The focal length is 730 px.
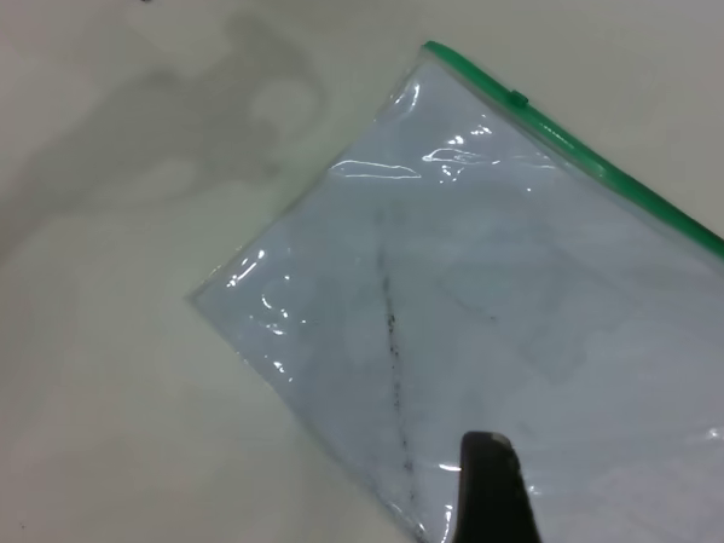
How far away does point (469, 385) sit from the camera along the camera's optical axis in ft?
1.29

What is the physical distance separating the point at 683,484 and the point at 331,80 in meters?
0.33

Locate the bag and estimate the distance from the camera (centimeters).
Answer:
(479, 301), 41.2 centimeters

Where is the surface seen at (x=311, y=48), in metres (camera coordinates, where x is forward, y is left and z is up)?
(0.522, 0.036, 0.157)

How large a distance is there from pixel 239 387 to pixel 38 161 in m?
0.25

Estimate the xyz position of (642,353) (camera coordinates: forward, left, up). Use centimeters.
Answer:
(37.8, -14.2, -4.2)

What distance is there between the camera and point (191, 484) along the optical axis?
40.6 centimetres

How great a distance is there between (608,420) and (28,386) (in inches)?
13.57

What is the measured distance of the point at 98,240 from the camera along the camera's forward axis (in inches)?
19.61

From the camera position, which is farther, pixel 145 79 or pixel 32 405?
pixel 145 79

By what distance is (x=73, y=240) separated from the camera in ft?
1.65

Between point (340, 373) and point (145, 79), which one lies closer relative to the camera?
point (340, 373)

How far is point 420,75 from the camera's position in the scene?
1.618 feet

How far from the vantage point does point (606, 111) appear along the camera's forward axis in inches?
17.66

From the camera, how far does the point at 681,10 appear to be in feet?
1.54

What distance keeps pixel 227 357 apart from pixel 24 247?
0.19m

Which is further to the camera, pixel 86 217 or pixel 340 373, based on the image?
pixel 86 217

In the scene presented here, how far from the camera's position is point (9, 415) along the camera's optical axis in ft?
1.49
